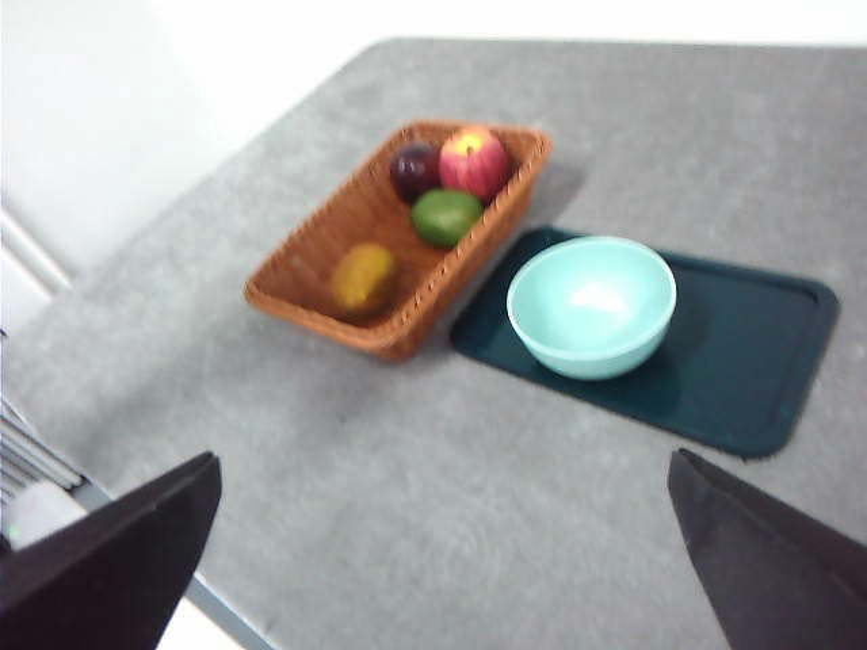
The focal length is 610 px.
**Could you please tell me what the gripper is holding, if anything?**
Nothing

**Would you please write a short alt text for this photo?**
A robot gripper's view of a grey surface with household containers and some fruit-like items.

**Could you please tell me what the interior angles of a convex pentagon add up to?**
The interior angles of a convex pentagon add up to 540 degrees.

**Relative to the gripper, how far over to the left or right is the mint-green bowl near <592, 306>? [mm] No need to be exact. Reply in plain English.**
Estimate: 120 millimeters to the right.

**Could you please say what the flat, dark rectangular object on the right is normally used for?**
Carrying or serving items

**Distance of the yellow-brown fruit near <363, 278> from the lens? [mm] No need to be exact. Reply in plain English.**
Approximately 542 millimeters.

